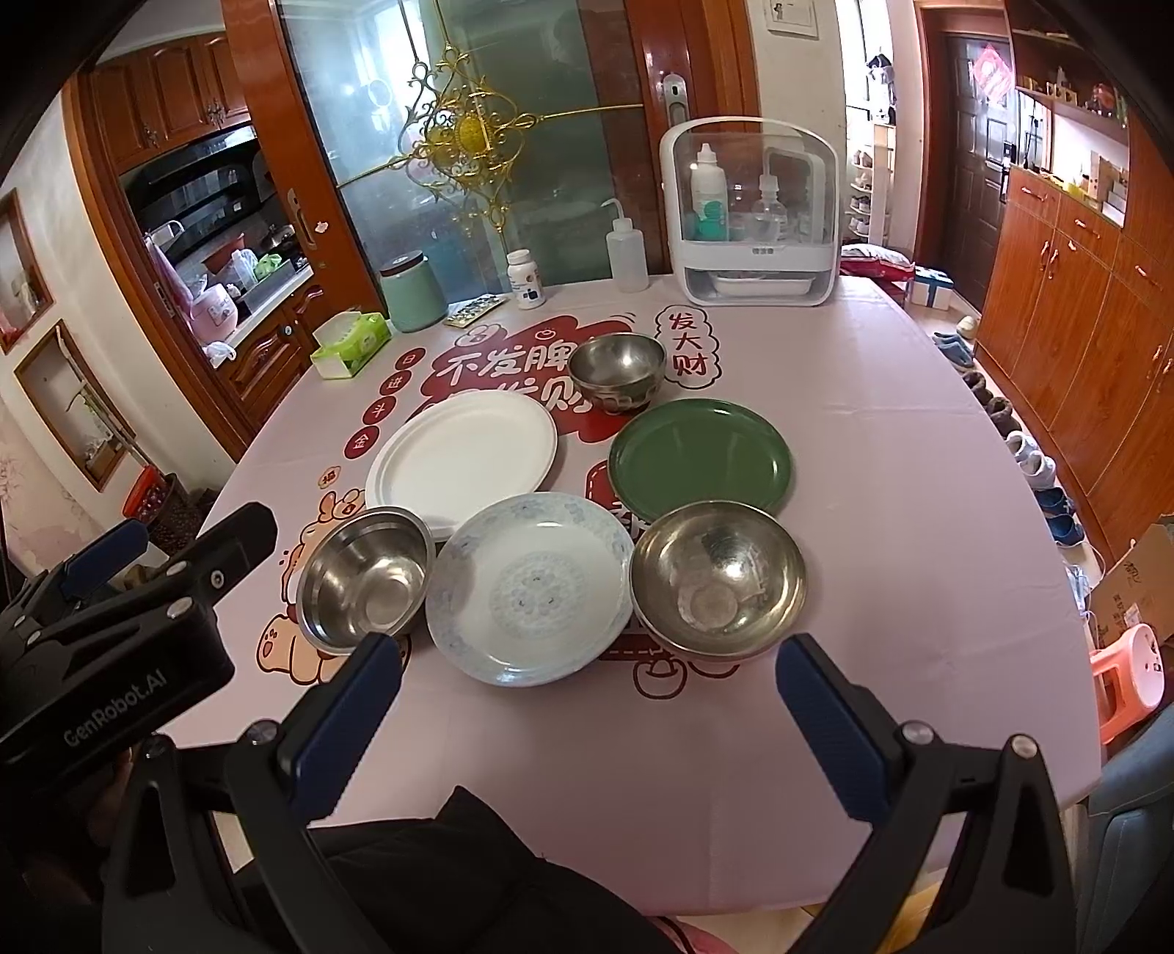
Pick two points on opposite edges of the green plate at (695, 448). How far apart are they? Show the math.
Physical size ≈ 17.7 cm
Opposite edges: (608, 465), (788, 451)
Size in pixels = sqrt((788 - 608)^2 + (465 - 451)^2) = 181 px
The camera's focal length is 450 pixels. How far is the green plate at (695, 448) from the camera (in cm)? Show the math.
Depth = focal length * physical size / size in pixels = 450 * 17.7 / 181 = 44.0 cm
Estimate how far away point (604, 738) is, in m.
0.29
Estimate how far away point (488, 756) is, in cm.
29.1
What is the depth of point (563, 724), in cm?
30.1
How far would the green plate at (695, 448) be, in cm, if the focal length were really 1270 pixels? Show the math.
Depth = focal length * physical size / size in pixels = 1270 * 17.7 / 181 = 124.2 cm
